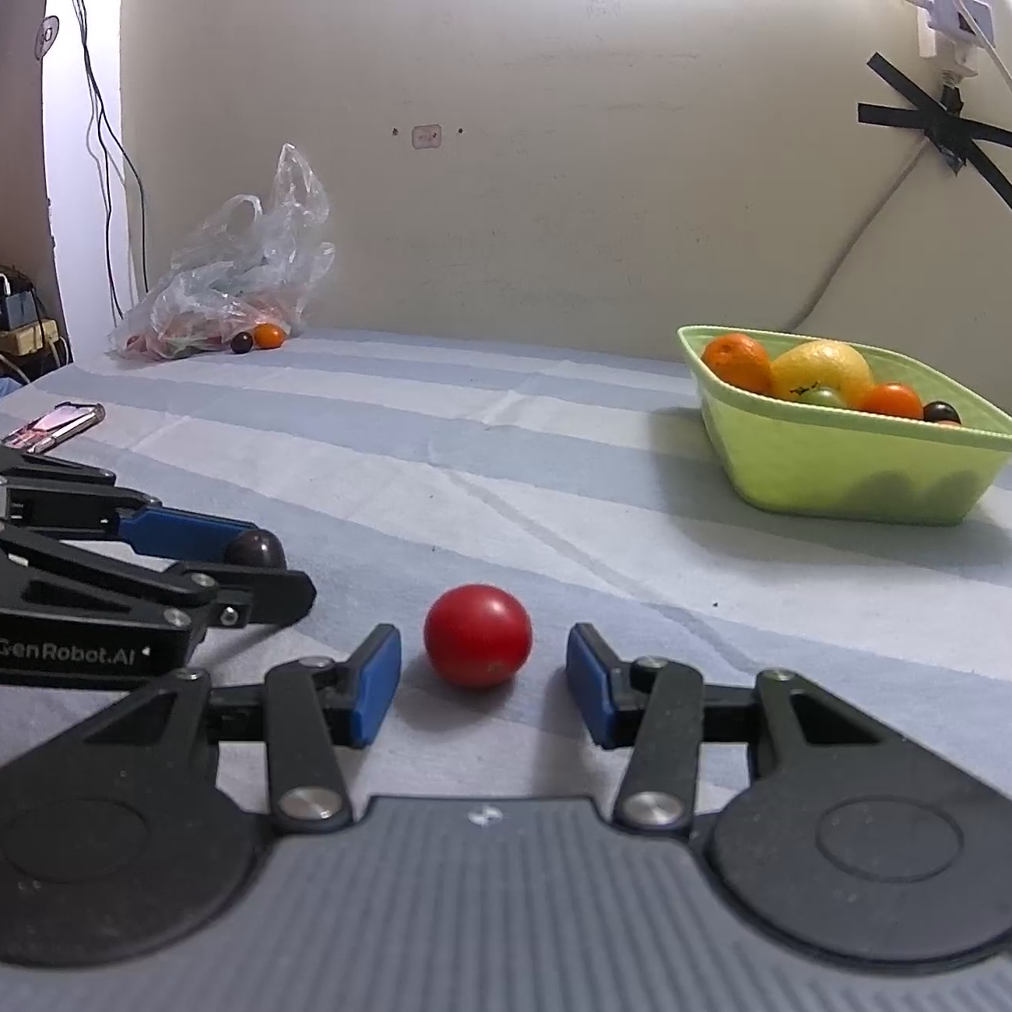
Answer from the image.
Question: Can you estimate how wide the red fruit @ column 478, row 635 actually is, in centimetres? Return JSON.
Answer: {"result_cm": 2.7}

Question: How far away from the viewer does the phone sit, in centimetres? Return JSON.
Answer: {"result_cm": 36.5}

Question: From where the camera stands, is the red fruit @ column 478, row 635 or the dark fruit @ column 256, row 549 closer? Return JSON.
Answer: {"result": "red fruit"}

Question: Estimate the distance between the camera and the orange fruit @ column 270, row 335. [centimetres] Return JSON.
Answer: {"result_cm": 56.3}

